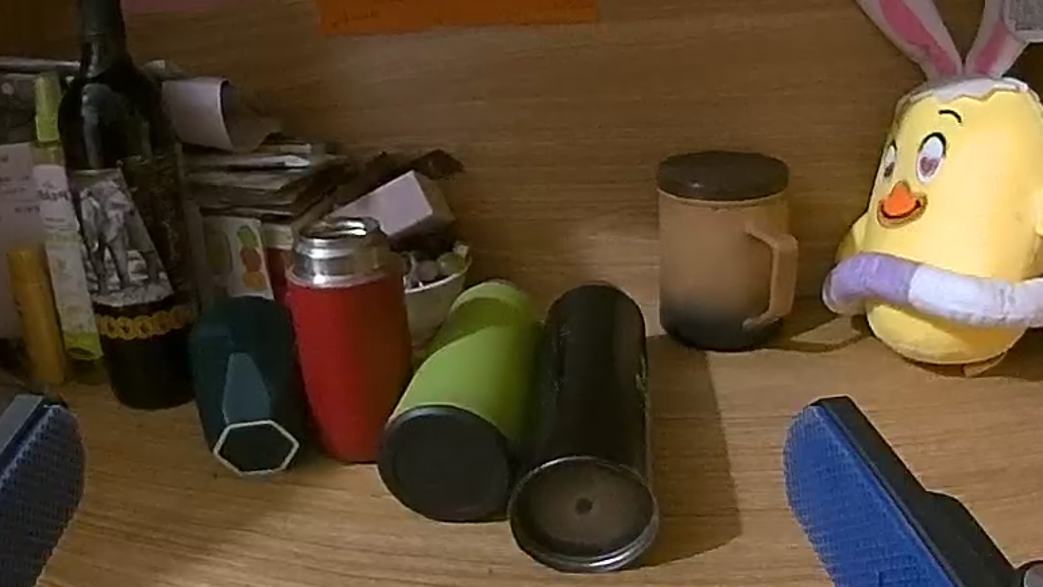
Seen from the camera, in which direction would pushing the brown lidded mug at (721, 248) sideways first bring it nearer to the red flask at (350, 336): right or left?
Left
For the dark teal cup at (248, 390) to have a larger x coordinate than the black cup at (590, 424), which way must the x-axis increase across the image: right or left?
Left
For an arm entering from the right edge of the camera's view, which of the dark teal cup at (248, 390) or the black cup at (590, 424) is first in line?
The black cup
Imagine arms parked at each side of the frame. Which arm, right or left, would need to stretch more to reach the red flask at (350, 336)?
Right
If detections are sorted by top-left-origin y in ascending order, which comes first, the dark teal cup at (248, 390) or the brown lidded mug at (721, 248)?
The brown lidded mug
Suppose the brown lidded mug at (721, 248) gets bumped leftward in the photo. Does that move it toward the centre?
Yes
